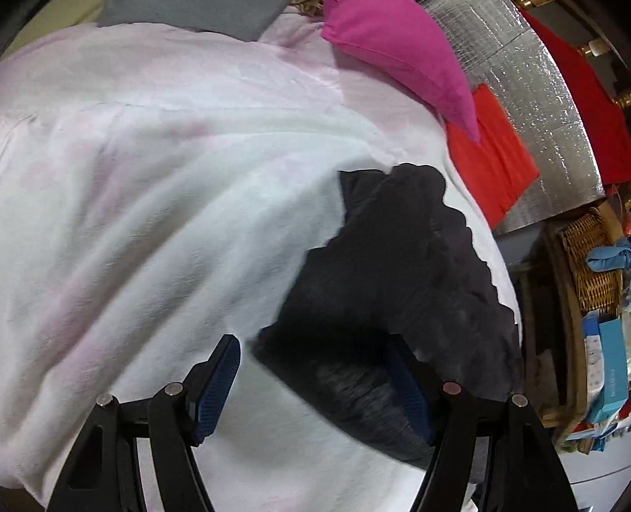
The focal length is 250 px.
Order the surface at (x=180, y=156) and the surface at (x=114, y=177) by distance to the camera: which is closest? surface at (x=114, y=177)
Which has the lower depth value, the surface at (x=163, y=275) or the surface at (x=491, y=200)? surface at (x=163, y=275)
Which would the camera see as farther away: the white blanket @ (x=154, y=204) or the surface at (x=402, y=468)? surface at (x=402, y=468)
